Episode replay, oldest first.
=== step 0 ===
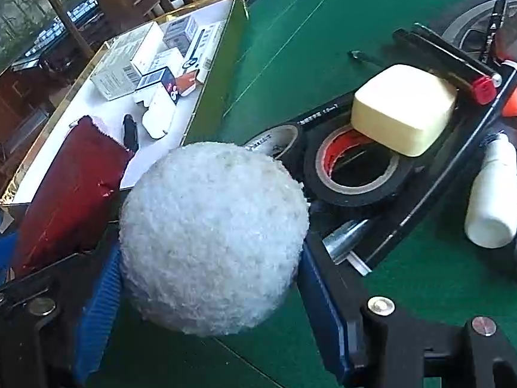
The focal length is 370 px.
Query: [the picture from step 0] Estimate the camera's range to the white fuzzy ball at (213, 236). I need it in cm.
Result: ~9.5 centimeters
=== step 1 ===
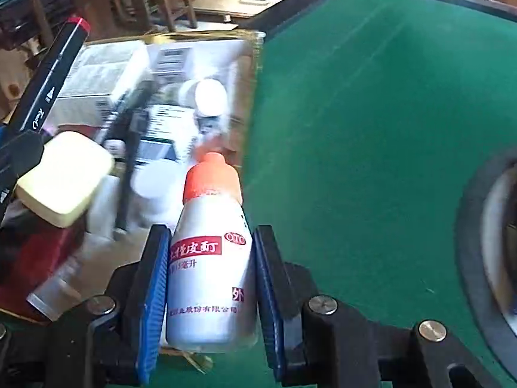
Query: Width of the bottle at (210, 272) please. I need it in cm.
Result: ~2.5 centimeters
